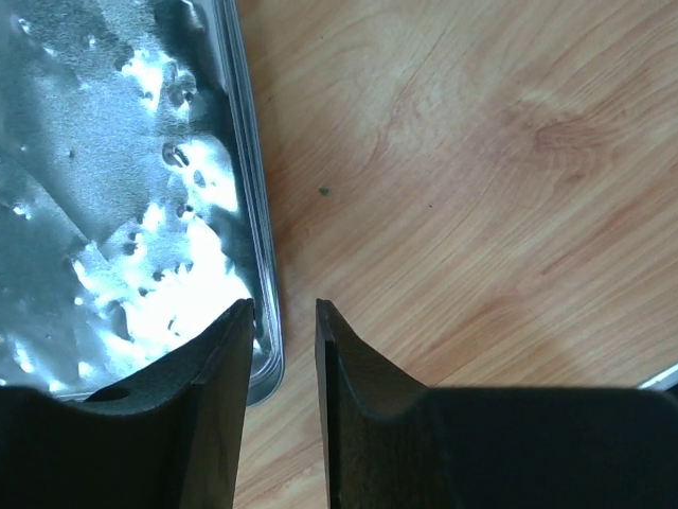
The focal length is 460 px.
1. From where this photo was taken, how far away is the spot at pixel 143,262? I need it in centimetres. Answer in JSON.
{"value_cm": 16.1}
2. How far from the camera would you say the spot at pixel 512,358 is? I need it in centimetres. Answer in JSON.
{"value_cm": 19.0}
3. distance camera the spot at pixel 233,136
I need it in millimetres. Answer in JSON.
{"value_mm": 146}
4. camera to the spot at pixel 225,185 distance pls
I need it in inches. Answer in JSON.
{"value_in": 6.0}
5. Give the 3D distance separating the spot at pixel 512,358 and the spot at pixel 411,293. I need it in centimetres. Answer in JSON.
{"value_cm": 5.3}
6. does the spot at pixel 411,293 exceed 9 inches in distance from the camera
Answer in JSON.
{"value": false}
